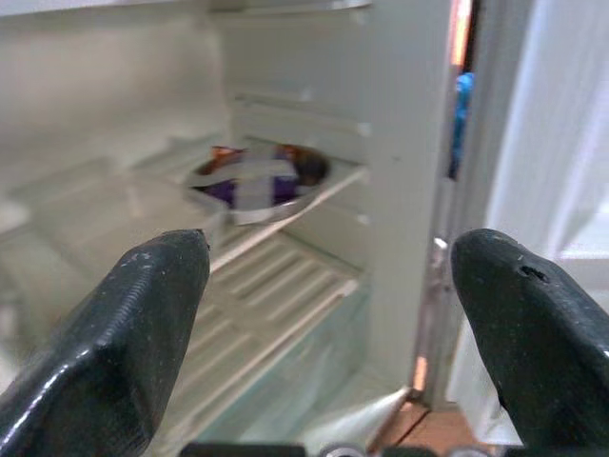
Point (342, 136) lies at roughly 489 millimeters from the camera.
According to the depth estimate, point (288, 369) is 510 millimeters from the camera.
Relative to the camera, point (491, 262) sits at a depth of 85 millimeters.
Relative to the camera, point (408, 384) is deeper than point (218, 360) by 221 millimeters.
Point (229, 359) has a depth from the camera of 458 millimeters.
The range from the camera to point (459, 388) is 593 millimeters.
